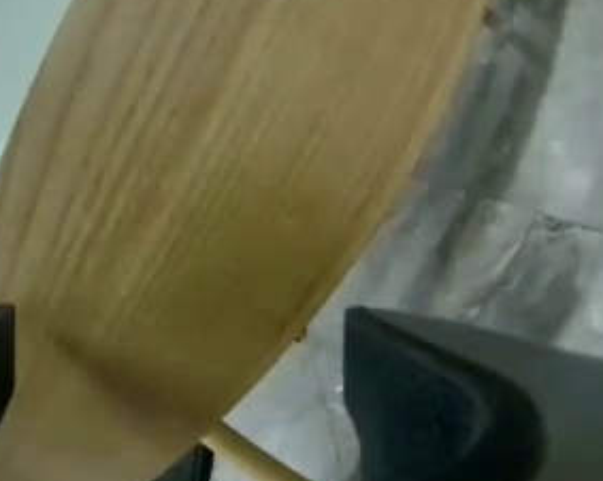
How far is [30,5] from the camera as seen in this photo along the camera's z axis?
76.9 cm

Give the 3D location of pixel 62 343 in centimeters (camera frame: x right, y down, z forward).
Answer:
(-8.2, 4.4, 9.9)

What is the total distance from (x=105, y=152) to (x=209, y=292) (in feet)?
0.186

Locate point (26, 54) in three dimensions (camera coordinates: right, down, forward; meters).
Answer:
(-1.082, -0.742, 0.834)

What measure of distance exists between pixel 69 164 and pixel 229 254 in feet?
0.185

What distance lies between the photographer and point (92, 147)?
0.071 metres

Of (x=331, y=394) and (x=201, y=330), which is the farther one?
(x=331, y=394)

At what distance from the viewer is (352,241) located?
116 millimetres

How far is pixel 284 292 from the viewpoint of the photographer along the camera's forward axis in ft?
0.373

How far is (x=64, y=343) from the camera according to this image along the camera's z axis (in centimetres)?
9.9

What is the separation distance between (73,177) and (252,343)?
82 millimetres

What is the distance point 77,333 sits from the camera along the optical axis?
0.324ft

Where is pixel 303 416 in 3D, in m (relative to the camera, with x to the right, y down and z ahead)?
(0.020, 0.321, 0.609)

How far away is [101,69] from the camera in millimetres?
64

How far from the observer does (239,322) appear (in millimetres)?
113

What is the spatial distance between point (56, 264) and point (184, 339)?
5.2 centimetres

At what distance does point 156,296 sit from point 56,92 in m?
0.072

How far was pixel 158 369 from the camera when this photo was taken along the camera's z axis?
0.111 meters
